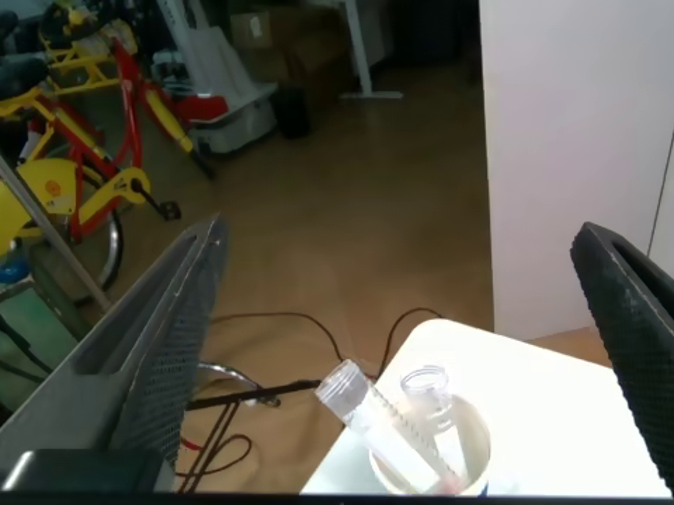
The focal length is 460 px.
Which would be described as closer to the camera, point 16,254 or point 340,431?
point 340,431

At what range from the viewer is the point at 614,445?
0.334 m

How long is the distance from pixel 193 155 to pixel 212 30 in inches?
36.41

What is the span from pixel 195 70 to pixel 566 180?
295.1cm

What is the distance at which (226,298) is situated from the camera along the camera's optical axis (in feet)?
6.345

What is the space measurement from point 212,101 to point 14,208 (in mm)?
1882

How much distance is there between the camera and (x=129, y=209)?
9.460 feet

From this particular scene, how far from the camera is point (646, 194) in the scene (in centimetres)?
101.7

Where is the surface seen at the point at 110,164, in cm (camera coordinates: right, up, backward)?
(-113.4, 44.1, -232.0)

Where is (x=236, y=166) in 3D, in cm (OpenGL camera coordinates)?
(-65.1, 56.4, -299.6)

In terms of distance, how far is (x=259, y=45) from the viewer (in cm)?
306.9

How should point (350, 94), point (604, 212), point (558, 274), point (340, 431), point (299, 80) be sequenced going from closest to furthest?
point (604, 212) → point (558, 274) → point (340, 431) → point (299, 80) → point (350, 94)

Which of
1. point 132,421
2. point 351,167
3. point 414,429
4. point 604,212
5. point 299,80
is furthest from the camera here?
point 299,80

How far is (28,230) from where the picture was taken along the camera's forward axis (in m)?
1.831

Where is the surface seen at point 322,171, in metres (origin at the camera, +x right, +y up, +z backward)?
(-0.082, 0.466, -2.630)

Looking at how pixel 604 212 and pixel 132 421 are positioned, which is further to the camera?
pixel 604 212

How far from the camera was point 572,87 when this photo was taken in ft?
2.820

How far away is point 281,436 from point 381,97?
8.755 feet

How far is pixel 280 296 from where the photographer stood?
6.056 feet

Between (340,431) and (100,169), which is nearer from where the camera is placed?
(340,431)

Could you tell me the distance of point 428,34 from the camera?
11.907 feet

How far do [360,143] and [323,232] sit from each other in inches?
35.27

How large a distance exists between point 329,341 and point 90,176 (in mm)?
1452
